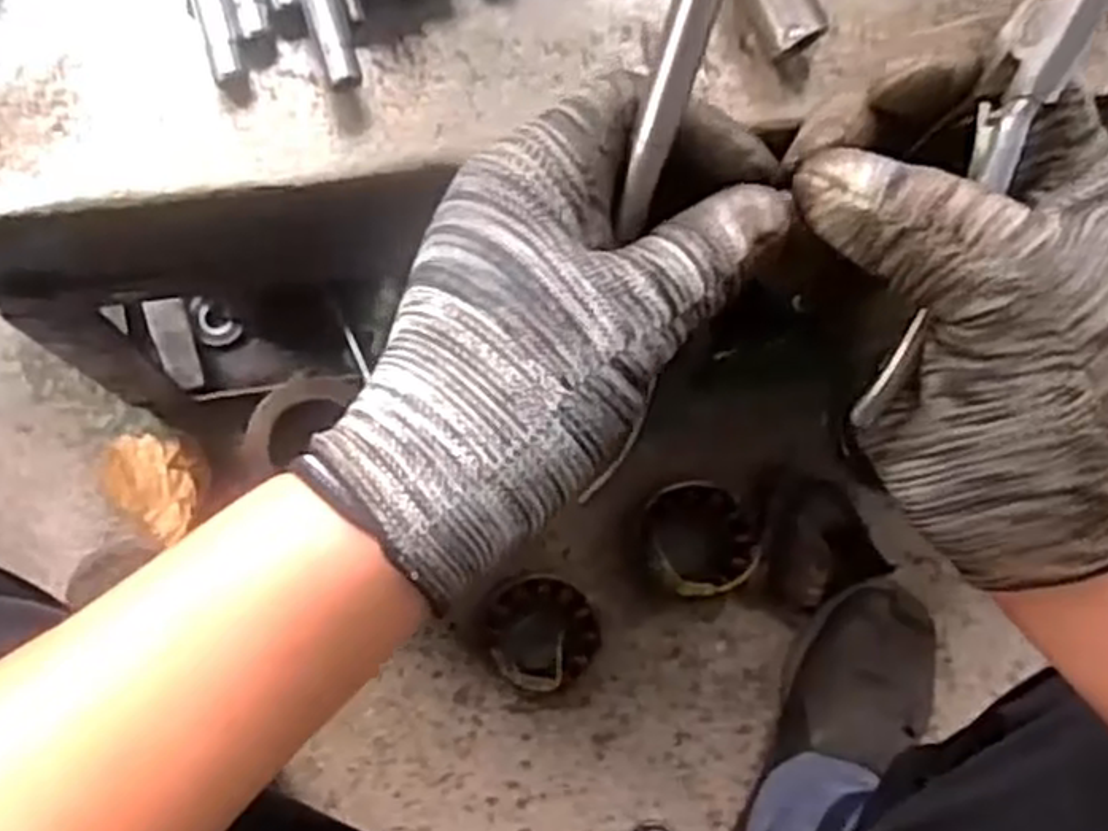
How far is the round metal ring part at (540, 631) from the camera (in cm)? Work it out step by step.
Opposite edges: (540, 575), (540, 701)
True span ≈ 9.3 cm
Span in pixels = 701 - 575 = 126 px
Focal length ≈ 1090 px
Distance = focal length · true span / span in pixels = 1090 · 9.3 / 126 = 80.5 cm
